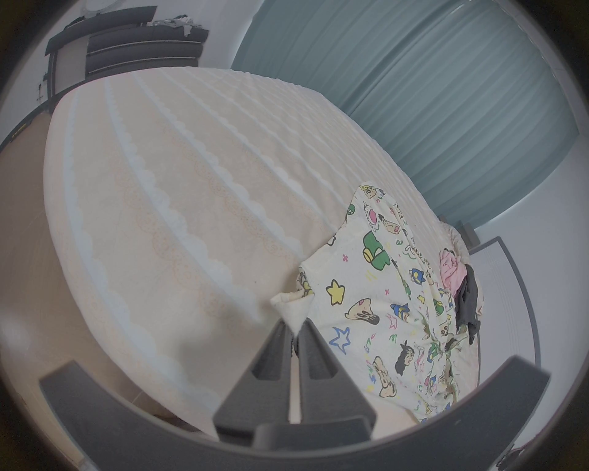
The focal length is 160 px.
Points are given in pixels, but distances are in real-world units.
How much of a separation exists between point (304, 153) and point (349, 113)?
1.368m

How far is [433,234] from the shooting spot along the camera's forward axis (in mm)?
623

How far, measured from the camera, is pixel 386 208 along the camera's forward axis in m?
0.335

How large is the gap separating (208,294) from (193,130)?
0.719 ft

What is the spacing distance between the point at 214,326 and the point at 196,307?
1.9cm

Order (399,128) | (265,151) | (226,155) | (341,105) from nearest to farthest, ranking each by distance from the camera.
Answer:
(226,155) → (265,151) → (399,128) → (341,105)

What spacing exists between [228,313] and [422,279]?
38.2 centimetres

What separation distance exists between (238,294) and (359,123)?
1625mm

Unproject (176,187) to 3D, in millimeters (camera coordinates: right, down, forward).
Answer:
(-114, -46, 131)

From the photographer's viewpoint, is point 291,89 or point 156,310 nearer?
point 156,310

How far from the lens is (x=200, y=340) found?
8.9 centimetres

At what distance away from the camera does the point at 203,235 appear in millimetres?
127

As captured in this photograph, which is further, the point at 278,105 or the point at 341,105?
the point at 341,105

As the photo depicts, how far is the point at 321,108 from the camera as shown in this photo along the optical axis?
0.644 metres

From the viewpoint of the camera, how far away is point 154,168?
4.91 inches

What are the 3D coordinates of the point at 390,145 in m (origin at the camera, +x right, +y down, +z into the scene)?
(0.862, -0.797, 1.164)

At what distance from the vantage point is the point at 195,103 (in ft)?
0.688

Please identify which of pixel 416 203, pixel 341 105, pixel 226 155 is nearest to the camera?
pixel 226 155

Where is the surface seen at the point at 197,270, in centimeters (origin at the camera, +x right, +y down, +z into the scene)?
(-7.5, 2.7, 11.2)

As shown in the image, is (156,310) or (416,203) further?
(416,203)

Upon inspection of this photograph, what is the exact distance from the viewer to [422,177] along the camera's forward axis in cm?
117.0

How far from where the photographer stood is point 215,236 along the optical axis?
133 mm

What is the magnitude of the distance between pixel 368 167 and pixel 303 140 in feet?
0.919
